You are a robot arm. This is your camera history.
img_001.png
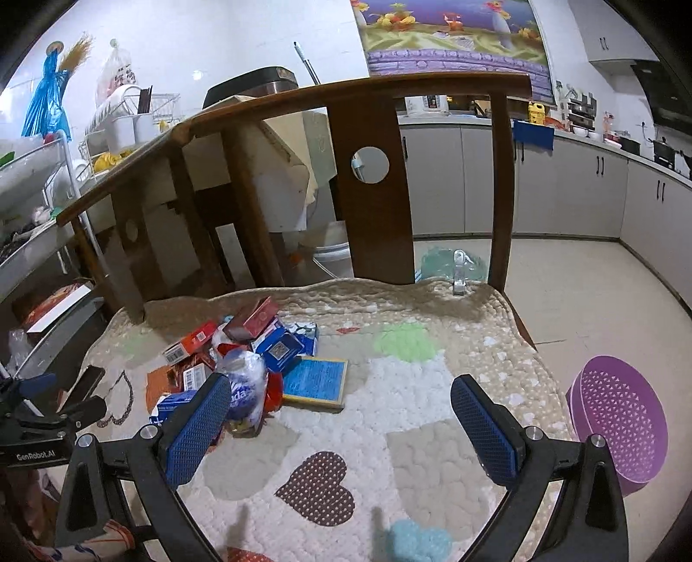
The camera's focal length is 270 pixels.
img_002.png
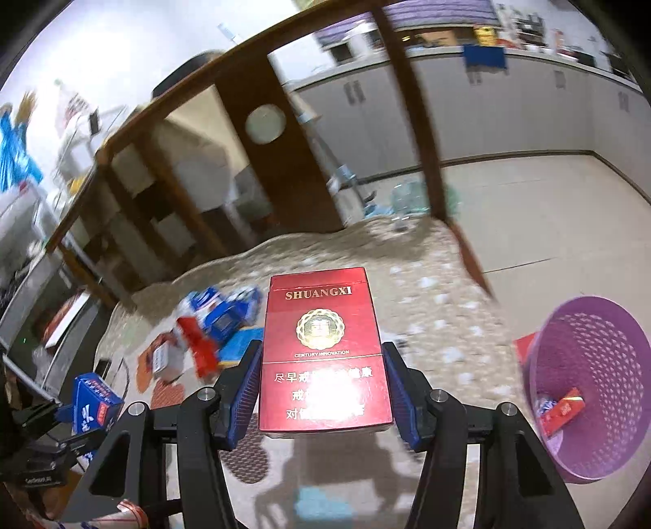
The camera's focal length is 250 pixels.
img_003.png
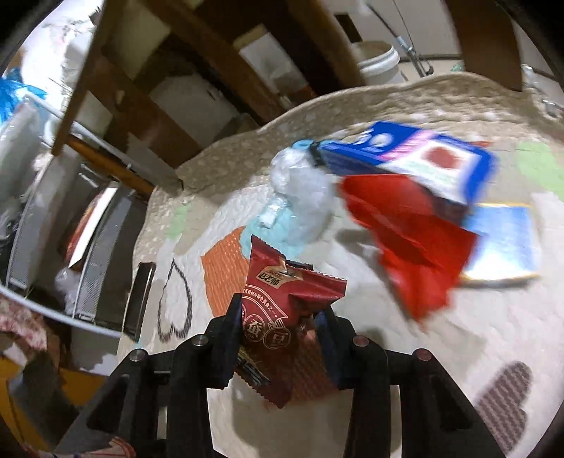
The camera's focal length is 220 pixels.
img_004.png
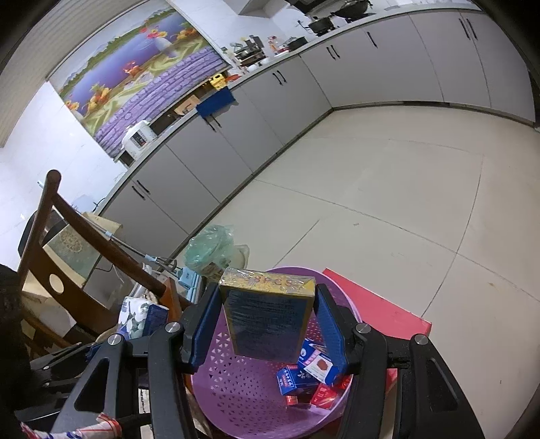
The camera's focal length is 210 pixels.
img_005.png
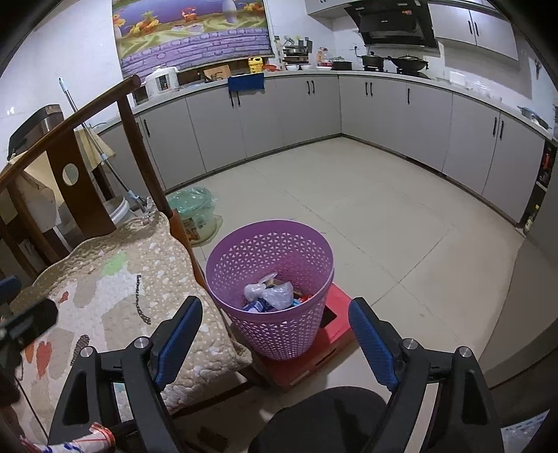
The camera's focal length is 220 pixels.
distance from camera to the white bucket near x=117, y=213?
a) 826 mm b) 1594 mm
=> a
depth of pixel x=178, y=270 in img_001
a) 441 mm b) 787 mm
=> a
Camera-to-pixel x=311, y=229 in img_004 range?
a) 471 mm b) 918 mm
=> b
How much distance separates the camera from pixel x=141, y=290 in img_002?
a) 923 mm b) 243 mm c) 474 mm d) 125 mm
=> c
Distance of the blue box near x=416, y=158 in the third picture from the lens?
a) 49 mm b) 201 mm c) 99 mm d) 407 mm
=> c
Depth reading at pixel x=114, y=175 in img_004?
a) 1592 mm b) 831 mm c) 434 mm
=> a
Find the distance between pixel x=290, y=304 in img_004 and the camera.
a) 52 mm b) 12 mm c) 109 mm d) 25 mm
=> c
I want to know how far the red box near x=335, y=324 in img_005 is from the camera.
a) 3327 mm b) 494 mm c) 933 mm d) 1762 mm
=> b
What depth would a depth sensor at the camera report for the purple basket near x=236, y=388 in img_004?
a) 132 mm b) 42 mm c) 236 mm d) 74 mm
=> c
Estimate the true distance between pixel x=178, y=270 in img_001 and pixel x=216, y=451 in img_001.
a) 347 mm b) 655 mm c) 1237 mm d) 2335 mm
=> a
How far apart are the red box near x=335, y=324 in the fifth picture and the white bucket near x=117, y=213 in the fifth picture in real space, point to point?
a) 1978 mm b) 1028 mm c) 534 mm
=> b
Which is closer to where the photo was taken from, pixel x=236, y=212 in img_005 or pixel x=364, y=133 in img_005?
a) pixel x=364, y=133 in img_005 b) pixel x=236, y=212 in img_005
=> b
